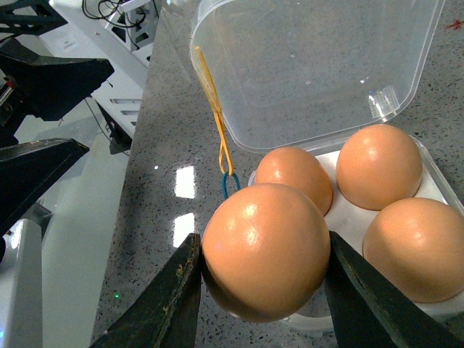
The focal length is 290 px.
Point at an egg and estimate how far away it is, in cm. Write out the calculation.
Location: (266, 241)
Edge pixels: (266, 183), (266, 321)
Size in the image = 321 - 183 = 138 px
True size ~ 4.1 cm
Distance from the camera = focal length * true size / size in the image = 290 * 4.1 / 138 = 8.6 cm
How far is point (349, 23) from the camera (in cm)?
12.8
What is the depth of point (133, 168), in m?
0.280
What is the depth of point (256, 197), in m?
0.088
